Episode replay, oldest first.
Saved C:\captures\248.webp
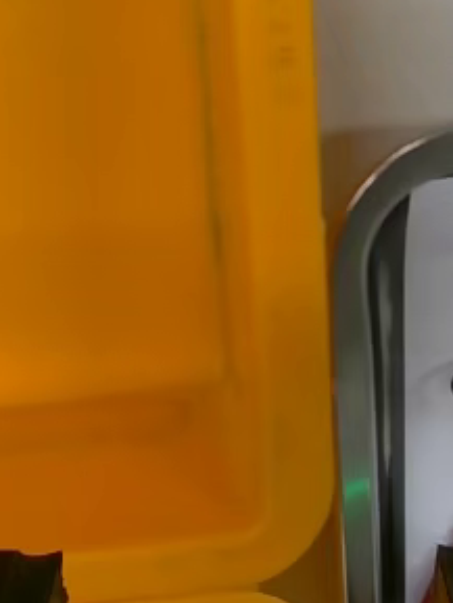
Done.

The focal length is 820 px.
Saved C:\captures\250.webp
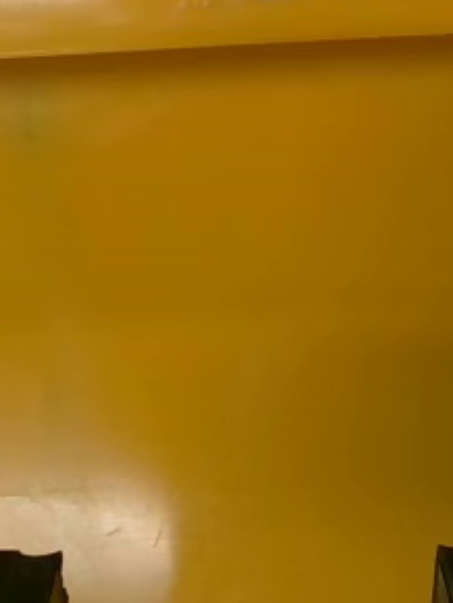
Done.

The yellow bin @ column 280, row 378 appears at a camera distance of 0.25 m.
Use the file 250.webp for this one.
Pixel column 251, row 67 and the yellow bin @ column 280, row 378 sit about 0.09 m from each other.
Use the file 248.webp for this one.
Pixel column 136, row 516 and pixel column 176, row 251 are 0.07 m apart.
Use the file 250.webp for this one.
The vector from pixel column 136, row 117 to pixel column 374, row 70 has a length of 0.06 m.
